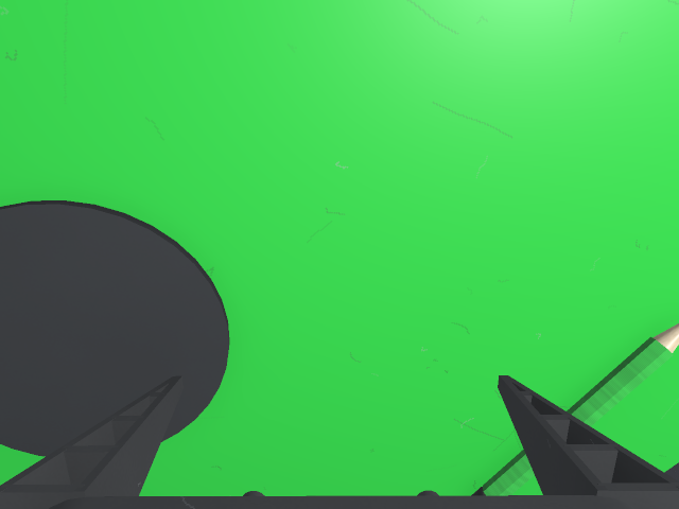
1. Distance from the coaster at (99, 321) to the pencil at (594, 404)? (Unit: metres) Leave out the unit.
0.201
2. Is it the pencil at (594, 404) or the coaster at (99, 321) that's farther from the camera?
pencil
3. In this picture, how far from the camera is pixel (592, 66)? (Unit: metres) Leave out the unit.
0.151
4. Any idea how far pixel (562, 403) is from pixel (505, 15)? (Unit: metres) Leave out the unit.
0.164
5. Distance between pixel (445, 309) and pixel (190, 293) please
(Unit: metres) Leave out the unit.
0.094
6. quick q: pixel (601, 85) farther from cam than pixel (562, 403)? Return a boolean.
False
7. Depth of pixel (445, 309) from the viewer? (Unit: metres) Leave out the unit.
0.180
